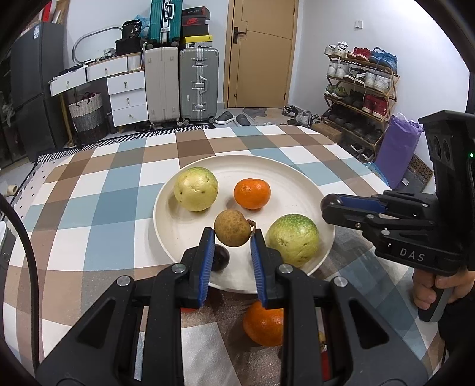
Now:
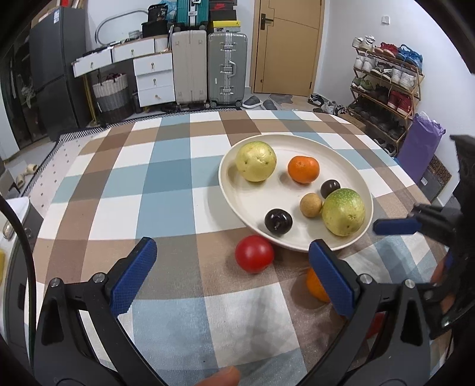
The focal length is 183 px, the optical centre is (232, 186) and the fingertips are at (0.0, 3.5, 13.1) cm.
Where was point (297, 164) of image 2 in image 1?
[242, 189]
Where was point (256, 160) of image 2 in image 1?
[191, 189]
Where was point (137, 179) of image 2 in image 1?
[89, 210]
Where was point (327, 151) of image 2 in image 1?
[284, 168]
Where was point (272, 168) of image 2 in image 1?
[213, 196]
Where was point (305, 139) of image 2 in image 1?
[259, 157]
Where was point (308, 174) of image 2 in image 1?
[255, 199]
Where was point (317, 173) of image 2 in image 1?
[266, 197]
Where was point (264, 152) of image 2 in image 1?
[200, 180]
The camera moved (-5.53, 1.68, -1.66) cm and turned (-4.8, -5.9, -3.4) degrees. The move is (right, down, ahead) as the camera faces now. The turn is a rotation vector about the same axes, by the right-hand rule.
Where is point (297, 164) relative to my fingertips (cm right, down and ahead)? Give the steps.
Match in image 1: (242, 189)
Lens distortion: too large to triangulate
Estimated depth: about 24.7 cm
Right of the camera: about 9.3 cm
Down from the camera: about -3.2 cm
From the fingertips = (right, down, depth) - fingertips = (9.3, -3.2, 24.7) - (0.0, 3.5, 13.1) = (9.3, -6.7, 11.6) cm
If I closed now, would that point be between the fingertips? no
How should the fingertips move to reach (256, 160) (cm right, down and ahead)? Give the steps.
Match in image 1: (191, 189)
Lens distortion: small
Corrected for the turn = (191, 189) rotated by (4.8, 5.9, 3.4) degrees = (211, 172)
Shift in x = 211 - 256 = -45 px
Pixels from centre = 211 - 232 = -21 px
Depth = (focal length * move right - pixels from centre * move ahead) / shift = (183 * (-5.53) - (-21) * (-1.66)) / (-45) = (-1011.99 - 34.86) / (-45) = -1046.85 / (-45) = 23.3 cm
Right of the camera = (x - centre x) * depth / focal length = (256 - 232) * 23.3 / 183 = 3.1 cm
Down from the camera = (y - centre y) * depth / focal length = (160 - 186) * 23.3 / 183 = -3.3 cm
From the fingertips = (right, down, depth) - fingertips = (3.1, -3.3, 23.3) - (0.0, 3.5, 13.1) = (3.1, -6.8, 10.2) cm
If I closed now, would that point be between the fingertips? no
